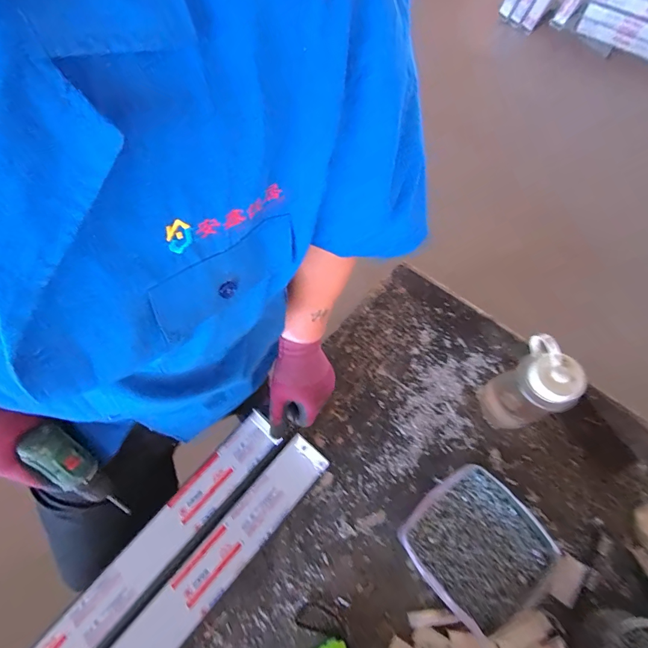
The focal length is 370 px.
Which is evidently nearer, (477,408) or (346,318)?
(477,408)

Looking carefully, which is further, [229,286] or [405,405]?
[405,405]

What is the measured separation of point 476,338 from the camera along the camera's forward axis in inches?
30.04

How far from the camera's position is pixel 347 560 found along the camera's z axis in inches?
23.59

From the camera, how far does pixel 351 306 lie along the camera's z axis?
2.590 ft

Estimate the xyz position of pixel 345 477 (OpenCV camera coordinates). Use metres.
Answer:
(0.038, 0.270, 0.650)

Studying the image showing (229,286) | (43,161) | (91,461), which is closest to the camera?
(43,161)

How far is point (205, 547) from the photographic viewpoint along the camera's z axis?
1.893 feet

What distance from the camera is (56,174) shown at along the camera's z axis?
0.522 feet

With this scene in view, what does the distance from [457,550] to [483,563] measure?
1.71 inches

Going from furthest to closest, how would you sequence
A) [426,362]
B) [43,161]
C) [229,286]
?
[426,362] > [229,286] > [43,161]

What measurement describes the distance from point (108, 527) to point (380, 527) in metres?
0.464

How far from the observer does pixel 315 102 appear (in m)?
0.217

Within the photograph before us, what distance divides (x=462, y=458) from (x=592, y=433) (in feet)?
0.821

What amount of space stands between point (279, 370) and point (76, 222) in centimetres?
42.3

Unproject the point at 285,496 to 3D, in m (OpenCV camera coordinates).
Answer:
(-0.063, 0.283, 0.606)

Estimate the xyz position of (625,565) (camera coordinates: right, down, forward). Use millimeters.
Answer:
(489, 391, 599)

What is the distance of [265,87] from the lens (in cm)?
20.0

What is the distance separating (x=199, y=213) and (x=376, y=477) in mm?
567

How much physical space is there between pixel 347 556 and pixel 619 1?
111.39 inches

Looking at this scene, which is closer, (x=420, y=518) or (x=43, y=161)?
(x=43, y=161)

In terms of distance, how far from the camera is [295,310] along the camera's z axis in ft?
1.727

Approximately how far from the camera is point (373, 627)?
0.562 m
